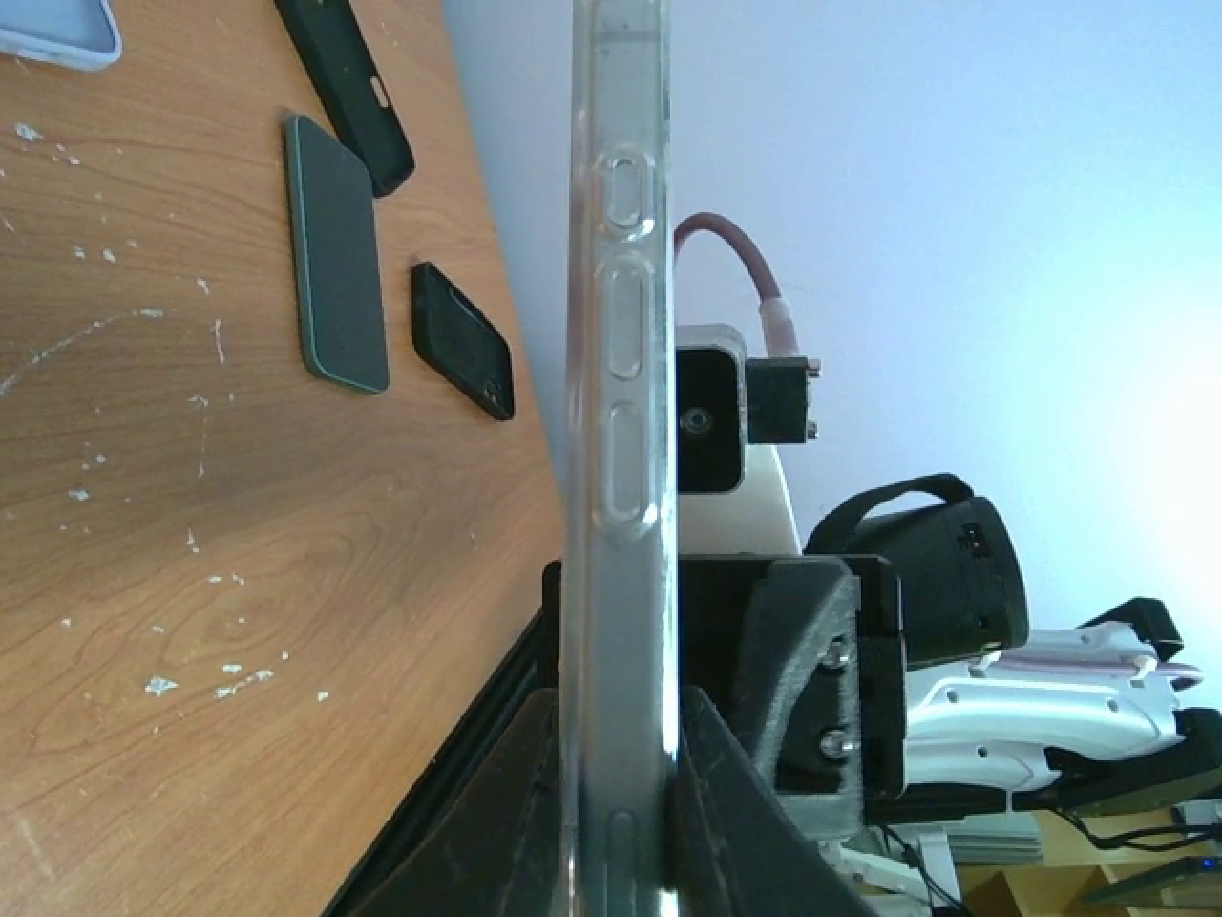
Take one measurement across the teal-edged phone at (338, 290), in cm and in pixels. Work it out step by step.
Real size: about 15.0 cm
Edge pixels: (323, 130), (348, 387)
Size in the image = sqrt((348 - 323)^2 + (387 - 130)^2) = 258 px
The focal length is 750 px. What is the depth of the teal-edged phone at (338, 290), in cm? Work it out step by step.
Distance from the camera = focal length * real size / size in the image = 750 * 15.0 / 258 = 43.6 cm
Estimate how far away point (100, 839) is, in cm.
22.8
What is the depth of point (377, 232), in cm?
48.1
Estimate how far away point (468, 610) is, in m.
0.508
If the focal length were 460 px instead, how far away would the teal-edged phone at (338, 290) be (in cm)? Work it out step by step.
Distance from the camera = focal length * real size / size in the image = 460 * 15.0 / 258 = 26.7 cm
